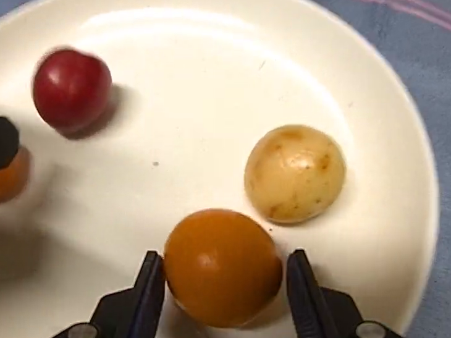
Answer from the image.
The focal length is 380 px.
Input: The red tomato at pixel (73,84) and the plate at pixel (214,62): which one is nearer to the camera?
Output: red tomato
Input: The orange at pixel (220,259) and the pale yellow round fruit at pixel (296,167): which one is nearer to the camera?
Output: orange
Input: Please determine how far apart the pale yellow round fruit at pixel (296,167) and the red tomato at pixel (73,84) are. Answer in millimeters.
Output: 101
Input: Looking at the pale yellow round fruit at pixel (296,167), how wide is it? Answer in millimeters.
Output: 38
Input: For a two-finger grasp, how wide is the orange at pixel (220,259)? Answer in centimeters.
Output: 3.5
